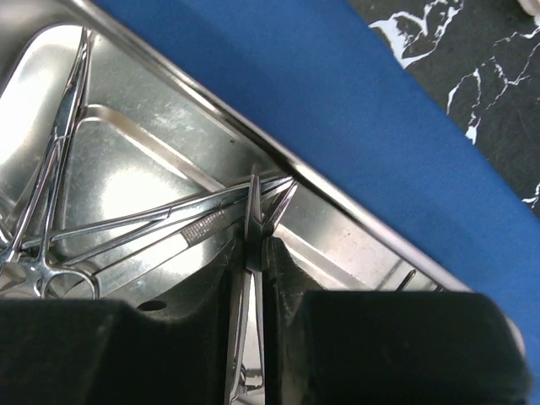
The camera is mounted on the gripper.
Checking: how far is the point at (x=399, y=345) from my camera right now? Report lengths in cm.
Roughly 3.1 cm
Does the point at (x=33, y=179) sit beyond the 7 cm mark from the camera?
Yes
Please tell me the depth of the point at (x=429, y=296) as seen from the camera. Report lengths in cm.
Roughly 3.4 cm
